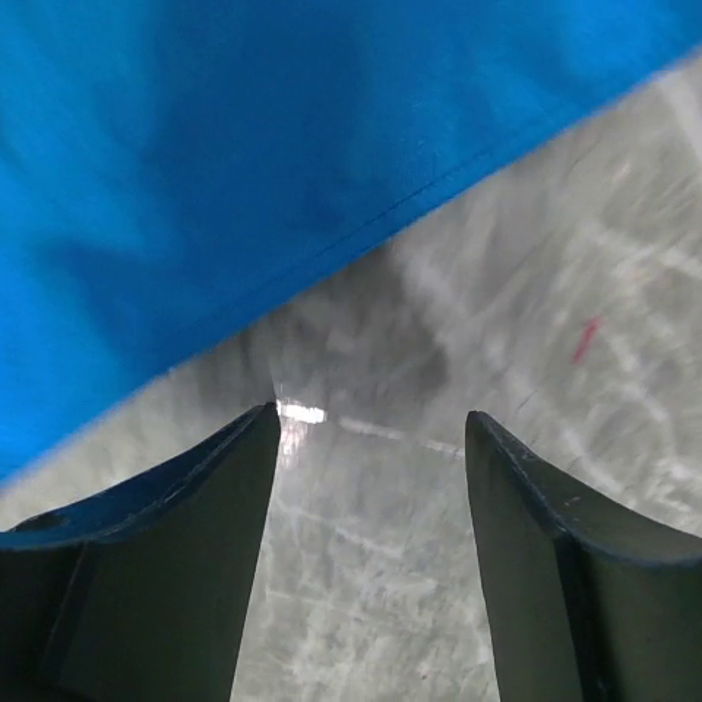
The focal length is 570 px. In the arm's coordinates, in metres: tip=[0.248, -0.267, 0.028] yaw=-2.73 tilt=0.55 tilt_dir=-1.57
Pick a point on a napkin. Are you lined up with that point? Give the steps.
Napkin: pixel (220, 146)
Where the gripper would land: (360, 399)
Error right in the image ≈ -0.032 m
Error up in the image ≈ 0.067 m
Image right, in the arm's axes = (cos(yaw), sin(yaw)) = (cos(-2.73), sin(-2.73)) = (-0.916, -0.400)
Image up, in the arm's axes = (-sin(yaw), cos(yaw)) = (0.400, -0.916)
Move = error right * image right + error up * image up = -0.032 * (-0.916, -0.400) + 0.067 * (0.400, -0.916) = (0.056, -0.049) m
New position = tip + move = (0.248, -0.267) + (0.056, -0.049) = (0.304, -0.316) m
Distance to move = sqrt(0.056^2 + (-0.049)^2) = 0.074 m
Lined up (within 0.02 m)? 0.074 >= 0.02, so no
